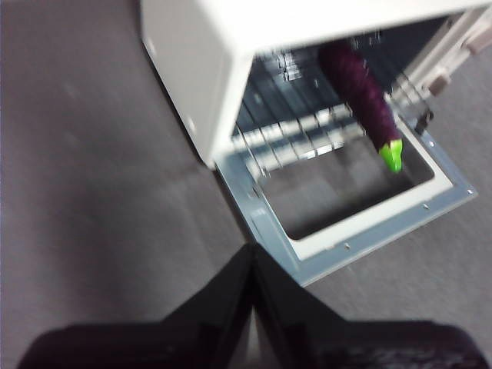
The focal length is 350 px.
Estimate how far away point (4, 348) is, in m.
0.301
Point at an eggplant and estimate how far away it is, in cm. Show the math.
Pixel: (361, 88)
Opposite edges: (329, 43), (401, 155)
Apparent size = sqrt((401 - 329)^2 + (155 - 43)^2) = 133 px
Actual size: about 14.8 cm
Depth = focal length * actual size / apparent size = 350 * 14.8 / 133 = 38.9 cm
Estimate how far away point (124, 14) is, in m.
0.518
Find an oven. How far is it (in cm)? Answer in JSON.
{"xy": [193, 62], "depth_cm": 31.2}
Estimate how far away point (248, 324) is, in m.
0.113
